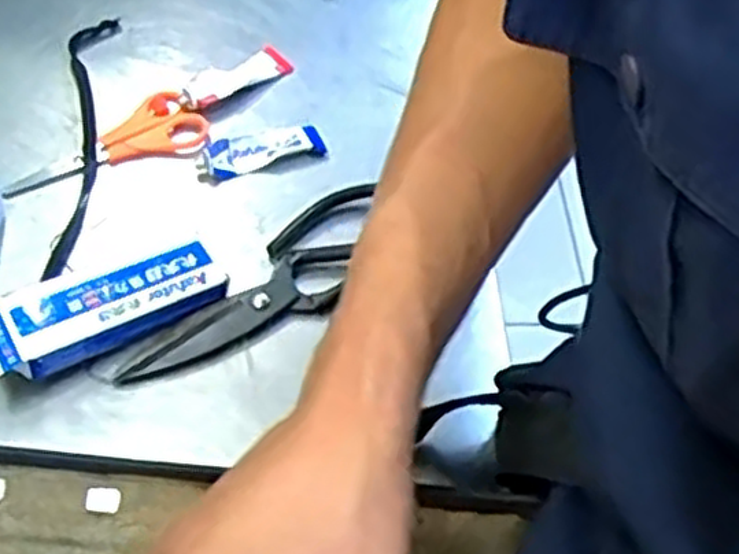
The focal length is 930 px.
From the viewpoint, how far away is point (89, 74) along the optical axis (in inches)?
23.19

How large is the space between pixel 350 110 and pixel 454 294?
0.962ft

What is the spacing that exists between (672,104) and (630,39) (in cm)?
2.4

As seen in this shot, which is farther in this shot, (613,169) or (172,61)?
(172,61)

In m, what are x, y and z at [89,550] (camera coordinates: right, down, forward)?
(-0.113, 0.110, 0.370)

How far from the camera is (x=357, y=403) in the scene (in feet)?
1.01

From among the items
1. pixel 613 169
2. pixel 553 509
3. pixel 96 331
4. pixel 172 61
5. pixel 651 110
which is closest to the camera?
pixel 651 110

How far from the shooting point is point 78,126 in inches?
22.28

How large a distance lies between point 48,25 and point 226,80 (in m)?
0.14

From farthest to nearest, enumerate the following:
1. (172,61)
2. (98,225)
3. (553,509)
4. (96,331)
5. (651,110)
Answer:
(172,61) → (98,225) → (96,331) → (553,509) → (651,110)

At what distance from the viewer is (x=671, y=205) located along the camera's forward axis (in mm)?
237

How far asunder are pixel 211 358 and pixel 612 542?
219 millimetres

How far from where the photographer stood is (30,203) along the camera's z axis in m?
0.53

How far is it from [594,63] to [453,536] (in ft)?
0.69

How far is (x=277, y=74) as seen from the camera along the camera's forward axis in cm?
60.9

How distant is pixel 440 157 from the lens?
1.143 ft

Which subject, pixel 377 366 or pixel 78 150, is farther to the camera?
pixel 78 150

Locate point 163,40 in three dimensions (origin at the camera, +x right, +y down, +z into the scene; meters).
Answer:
(-0.141, -0.162, 0.624)

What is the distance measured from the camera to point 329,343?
327 mm

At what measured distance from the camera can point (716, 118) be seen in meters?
0.21

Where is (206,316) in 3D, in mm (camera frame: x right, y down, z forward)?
(-86, 21, 485)

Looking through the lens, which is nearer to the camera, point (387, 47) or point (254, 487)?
point (254, 487)

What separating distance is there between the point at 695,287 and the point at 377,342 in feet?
0.36
